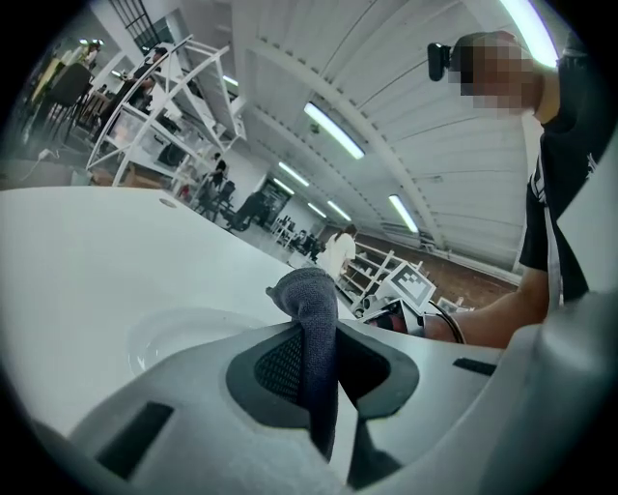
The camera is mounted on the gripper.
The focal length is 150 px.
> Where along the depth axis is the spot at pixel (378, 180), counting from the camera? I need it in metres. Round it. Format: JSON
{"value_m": 3.1}
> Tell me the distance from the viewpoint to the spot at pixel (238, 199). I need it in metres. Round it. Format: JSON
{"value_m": 5.2}
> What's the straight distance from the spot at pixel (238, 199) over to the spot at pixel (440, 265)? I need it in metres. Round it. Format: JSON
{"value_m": 7.2}
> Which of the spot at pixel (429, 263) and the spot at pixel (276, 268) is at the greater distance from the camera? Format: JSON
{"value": "spot at pixel (429, 263)"}
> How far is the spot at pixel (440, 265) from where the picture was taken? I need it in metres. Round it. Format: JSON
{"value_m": 3.3}
